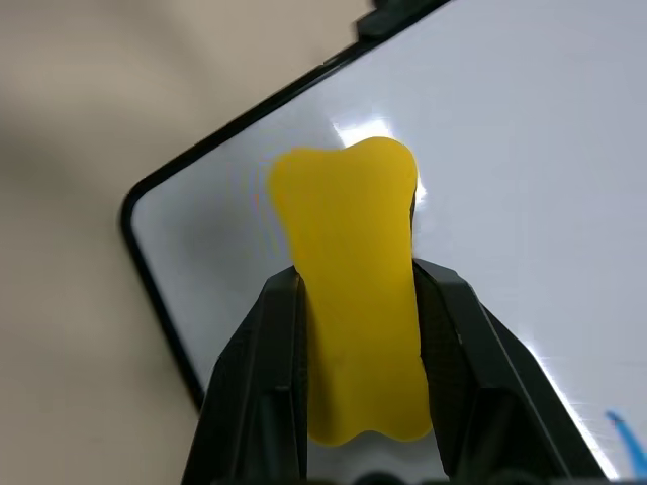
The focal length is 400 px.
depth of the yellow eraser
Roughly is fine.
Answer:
~87 mm
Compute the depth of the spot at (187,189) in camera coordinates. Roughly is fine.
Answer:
~115 mm
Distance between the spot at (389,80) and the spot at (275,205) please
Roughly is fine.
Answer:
~51 mm
